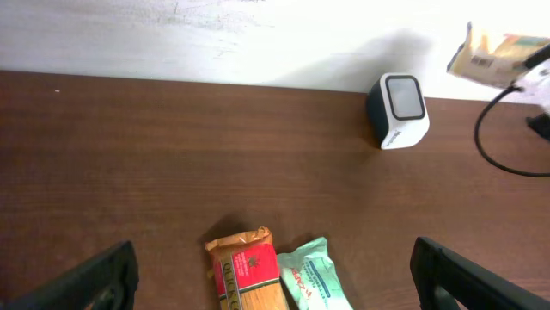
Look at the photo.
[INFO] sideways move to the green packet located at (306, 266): Right: 40 millimeters.
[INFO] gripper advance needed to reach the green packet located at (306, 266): 193 millimeters.
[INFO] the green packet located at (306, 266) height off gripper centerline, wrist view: Down: 218 millimeters.
